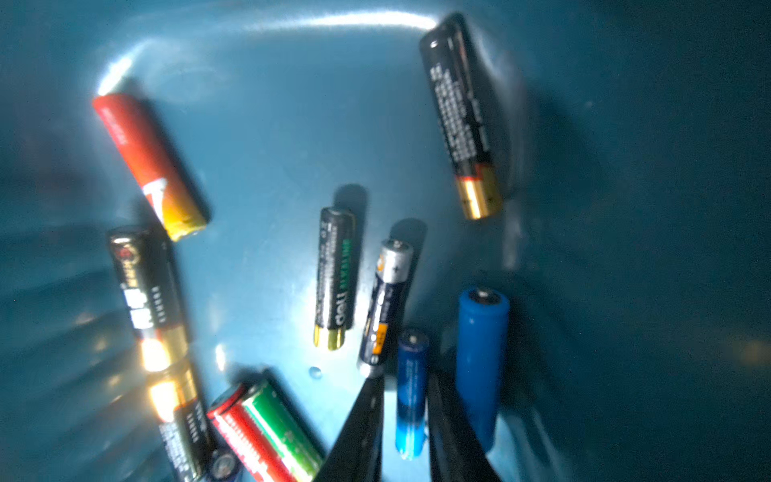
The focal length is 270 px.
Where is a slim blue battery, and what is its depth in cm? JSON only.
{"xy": [411, 400], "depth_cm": 8.7}
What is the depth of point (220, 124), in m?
0.081
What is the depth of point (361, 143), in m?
0.077
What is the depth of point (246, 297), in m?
0.096
